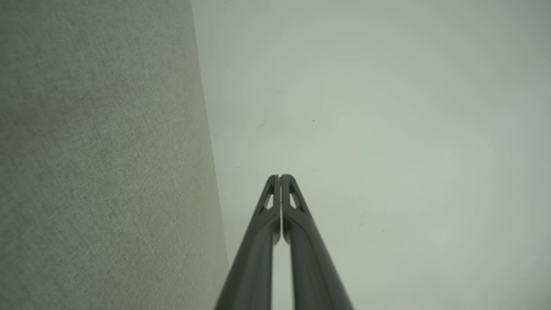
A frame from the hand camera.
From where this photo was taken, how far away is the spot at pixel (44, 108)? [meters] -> 0.105
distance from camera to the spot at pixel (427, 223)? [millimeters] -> 902
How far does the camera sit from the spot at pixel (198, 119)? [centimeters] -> 32.6
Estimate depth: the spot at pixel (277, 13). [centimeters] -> 52.9
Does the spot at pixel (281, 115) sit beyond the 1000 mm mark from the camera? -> no
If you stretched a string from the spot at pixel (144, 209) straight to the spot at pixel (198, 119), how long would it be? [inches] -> 7.0
